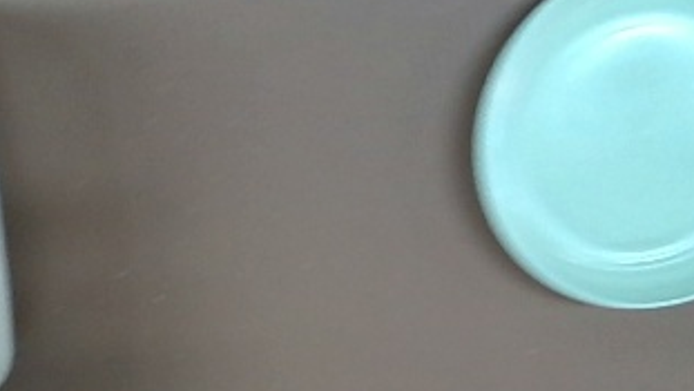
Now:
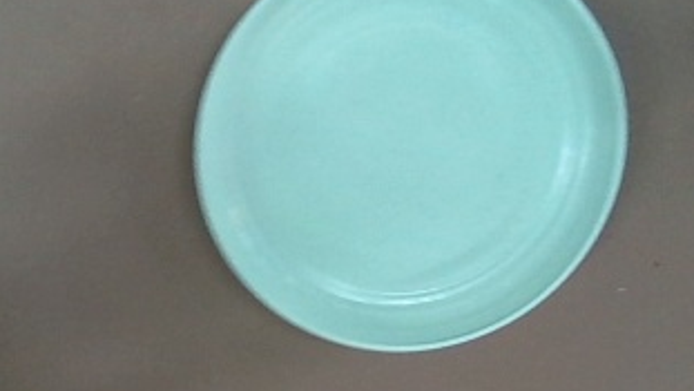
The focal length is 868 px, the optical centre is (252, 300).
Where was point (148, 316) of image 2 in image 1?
[369, 198]
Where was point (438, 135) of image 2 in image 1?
[674, 134]
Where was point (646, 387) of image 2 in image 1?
out of view
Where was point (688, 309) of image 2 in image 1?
out of view
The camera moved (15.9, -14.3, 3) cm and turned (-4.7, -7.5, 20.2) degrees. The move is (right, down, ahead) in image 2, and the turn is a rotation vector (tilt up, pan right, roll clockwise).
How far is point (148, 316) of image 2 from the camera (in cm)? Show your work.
In image 1: (369, 198)
Lens distortion: small
Corrected for the turn = (369, 198) rotated by (4.7, 7.5, -20.2) degrees = (430, 67)
Disparity in x = 430 - 148 = 282 px
Pixels from centre = 430 - 252 = 178 px
Depth = (focal length * move right - pixels from centre * move ahead) / disparity = (868 * 15.9 - 178 * 3) / 282 = (13801.2 - 534) / 282 = 13267.2 / 282 = 47.0 cm
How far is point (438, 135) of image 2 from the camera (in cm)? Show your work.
In image 1: (674, 134)
Lens distortion: small
Corrected for the turn = (674, 134) rotated by (4.7, 7.5, -20.2) degrees = (729, -127)
Disparity in x = 729 - 438 = 291 px
Pixels from centre = 729 - 252 = 477 px
Depth = (focal length * move right - pixels from centre * move ahead) / disparity = (868 * 15.9 - 477 * 3) / 291 = (13801.2 - 1431) / 291 = 12370.2 / 291 = 42.5 cm
